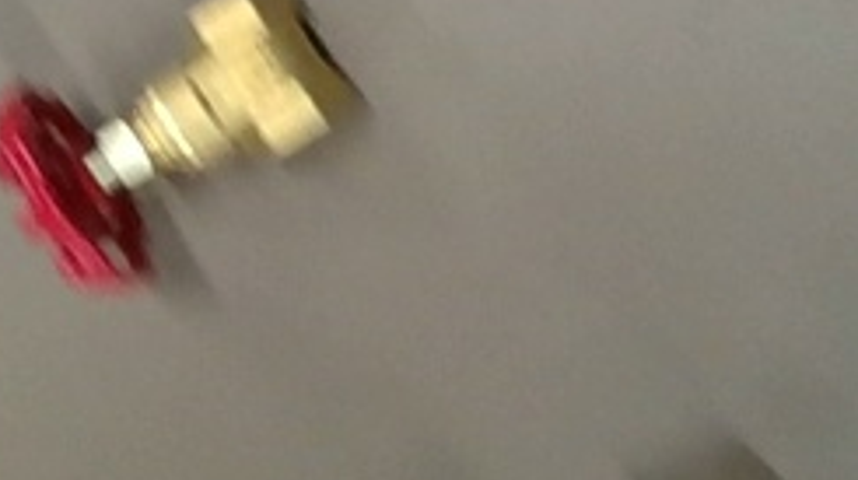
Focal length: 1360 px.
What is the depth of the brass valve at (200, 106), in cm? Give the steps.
Physical size ≈ 5.8 cm
Endpoints: (95, 170), (317, 35)
Size in the image = √((317 - 95)² + (170 - 35)²) = 260 px
Depth = focal length × physical size / size in the image = 1360 × 5.8 / 260 = 30.3 cm
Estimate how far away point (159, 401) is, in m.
0.34
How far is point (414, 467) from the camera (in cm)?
32.4
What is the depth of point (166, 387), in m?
0.34
